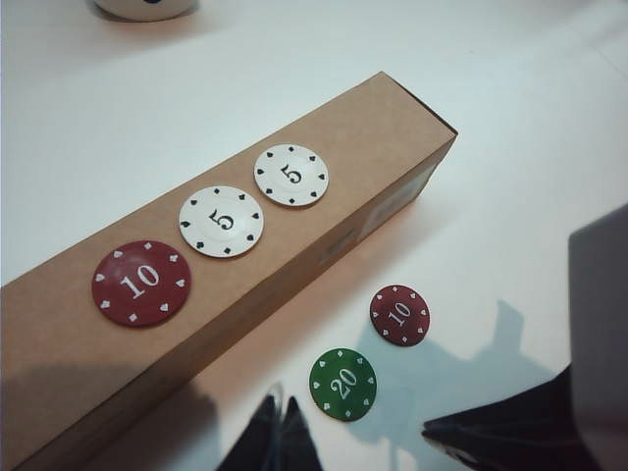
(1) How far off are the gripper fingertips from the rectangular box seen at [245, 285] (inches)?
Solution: 4.3 in
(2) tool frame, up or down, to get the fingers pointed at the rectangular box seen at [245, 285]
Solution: down
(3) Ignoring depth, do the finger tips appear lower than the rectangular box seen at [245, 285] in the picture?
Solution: yes
